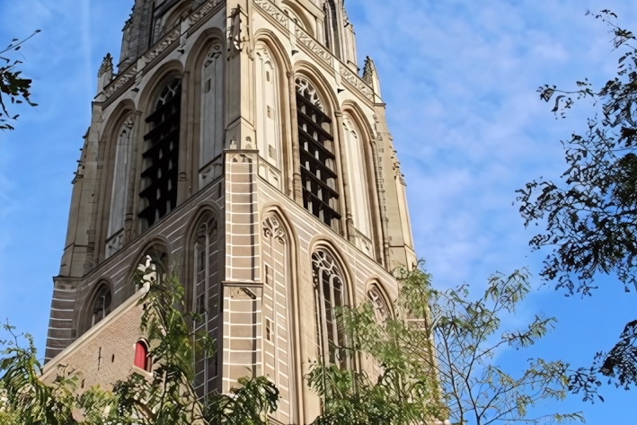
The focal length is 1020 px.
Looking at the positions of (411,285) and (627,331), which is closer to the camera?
(627,331)

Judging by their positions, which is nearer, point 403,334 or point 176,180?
point 403,334

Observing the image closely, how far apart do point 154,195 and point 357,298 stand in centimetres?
781

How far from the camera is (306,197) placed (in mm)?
31672

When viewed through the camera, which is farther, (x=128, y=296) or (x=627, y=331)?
(x=128, y=296)

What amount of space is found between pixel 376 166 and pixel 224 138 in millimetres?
7516

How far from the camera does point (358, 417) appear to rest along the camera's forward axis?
10.6 meters

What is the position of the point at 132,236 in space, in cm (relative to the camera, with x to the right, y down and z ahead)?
(-580, 76, 3138)

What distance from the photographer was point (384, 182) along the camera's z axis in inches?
1402

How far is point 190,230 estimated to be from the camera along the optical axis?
1126 inches

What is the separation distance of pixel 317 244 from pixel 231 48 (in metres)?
7.86

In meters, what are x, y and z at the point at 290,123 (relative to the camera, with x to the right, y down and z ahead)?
(-0.92, -2.88, 32.91)

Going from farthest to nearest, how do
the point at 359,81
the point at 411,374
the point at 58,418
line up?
the point at 359,81, the point at 411,374, the point at 58,418

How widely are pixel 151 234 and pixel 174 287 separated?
64.4ft

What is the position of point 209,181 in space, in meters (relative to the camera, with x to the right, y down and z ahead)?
(-3.17, -0.92, 29.44)

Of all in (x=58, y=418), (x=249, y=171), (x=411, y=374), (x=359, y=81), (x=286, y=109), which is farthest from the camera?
(x=359, y=81)

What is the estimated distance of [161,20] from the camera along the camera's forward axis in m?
41.5

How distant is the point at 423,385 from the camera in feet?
39.9

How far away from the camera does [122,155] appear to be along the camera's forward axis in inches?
1404

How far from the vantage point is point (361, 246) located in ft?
105

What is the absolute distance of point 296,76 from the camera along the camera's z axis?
36094mm

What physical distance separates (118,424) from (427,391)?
14.1 ft

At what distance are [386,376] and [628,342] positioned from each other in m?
2.87
